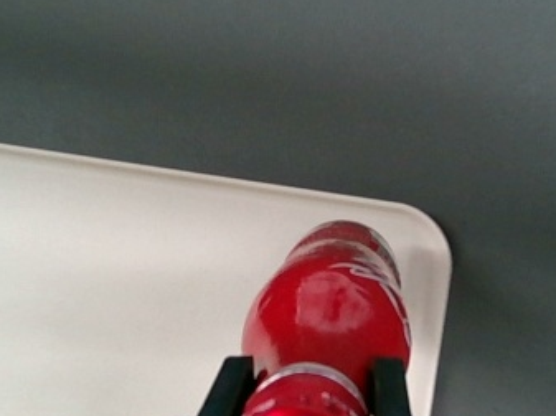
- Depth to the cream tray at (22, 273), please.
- 41.4 cm.
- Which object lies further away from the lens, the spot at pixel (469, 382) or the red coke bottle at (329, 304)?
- The spot at pixel (469, 382).
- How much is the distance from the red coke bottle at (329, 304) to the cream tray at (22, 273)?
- 29.7 cm.
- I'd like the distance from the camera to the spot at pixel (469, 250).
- 36.5 cm.
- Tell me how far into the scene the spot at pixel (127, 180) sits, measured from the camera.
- 40.4 cm.
